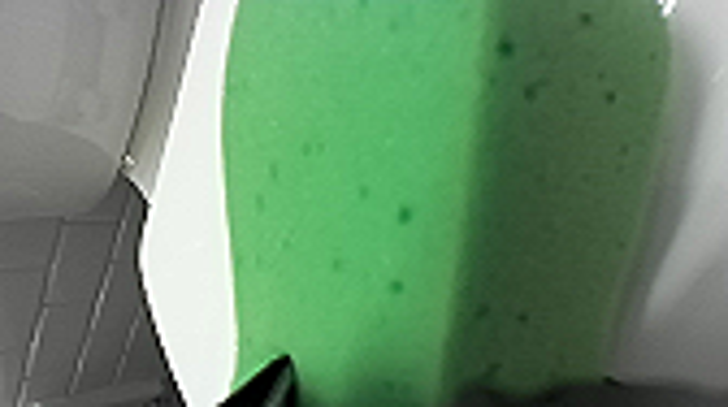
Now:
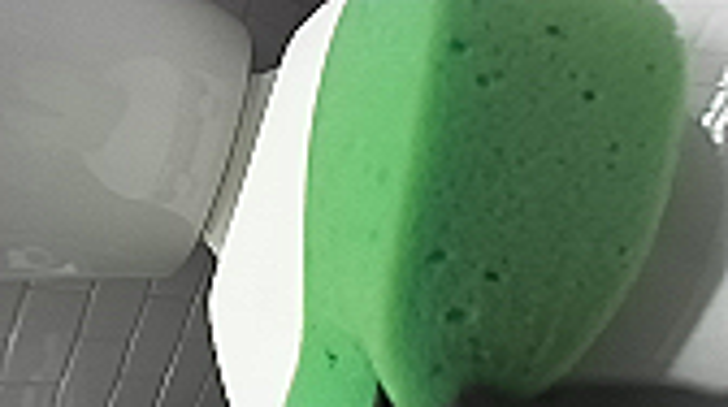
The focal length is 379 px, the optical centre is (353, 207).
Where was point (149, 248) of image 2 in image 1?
[57, 182]
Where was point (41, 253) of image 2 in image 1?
out of view
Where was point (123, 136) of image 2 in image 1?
out of view
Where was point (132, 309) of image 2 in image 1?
[46, 237]
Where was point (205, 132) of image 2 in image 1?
[114, 37]
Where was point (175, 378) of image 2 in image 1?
[109, 300]
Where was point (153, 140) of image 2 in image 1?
[41, 48]
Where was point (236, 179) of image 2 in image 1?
[160, 99]
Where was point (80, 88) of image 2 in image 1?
out of view
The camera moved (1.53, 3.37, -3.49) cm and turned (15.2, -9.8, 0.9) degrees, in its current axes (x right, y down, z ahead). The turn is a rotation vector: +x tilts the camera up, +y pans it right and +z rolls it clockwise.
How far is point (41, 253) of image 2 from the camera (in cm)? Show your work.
Match in image 1: out of view, so can't triangulate
Depth by eye: about 37.7 cm
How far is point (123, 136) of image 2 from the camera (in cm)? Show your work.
Match in image 1: out of view, so can't triangulate
Depth by eye: about 37.0 cm
